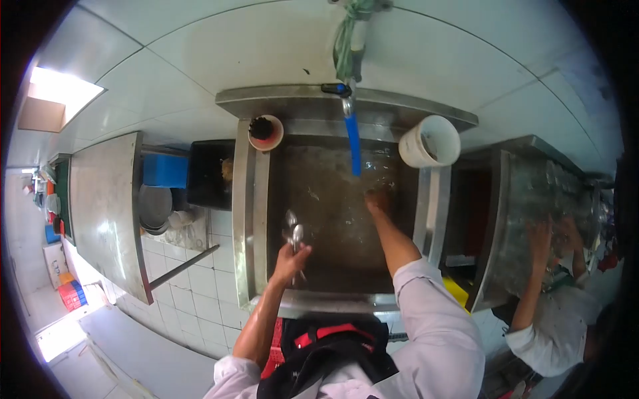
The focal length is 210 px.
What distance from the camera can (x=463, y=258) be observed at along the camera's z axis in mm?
792

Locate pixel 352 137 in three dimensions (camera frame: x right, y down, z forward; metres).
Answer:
(0.054, -0.109, 0.320)

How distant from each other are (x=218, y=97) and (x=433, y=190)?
58.2 centimetres

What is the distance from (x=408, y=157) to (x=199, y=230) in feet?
4.327

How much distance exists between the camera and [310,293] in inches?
21.98

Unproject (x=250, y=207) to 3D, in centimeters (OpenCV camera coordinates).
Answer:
(-18.0, 0.9, 52.0)

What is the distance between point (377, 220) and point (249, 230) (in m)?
0.366

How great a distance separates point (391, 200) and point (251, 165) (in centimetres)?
46.4

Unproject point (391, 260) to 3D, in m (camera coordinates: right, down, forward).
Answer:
(0.177, 0.138, 0.463)

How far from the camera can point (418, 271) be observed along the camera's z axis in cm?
35.4

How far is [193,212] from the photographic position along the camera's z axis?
3.691 feet

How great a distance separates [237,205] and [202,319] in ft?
5.384

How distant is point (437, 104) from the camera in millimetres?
339

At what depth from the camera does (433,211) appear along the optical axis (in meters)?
0.499

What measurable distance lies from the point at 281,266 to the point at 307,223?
0.268 metres

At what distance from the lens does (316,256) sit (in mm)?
757

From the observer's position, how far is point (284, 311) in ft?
1.765

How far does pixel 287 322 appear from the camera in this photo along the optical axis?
0.542 m
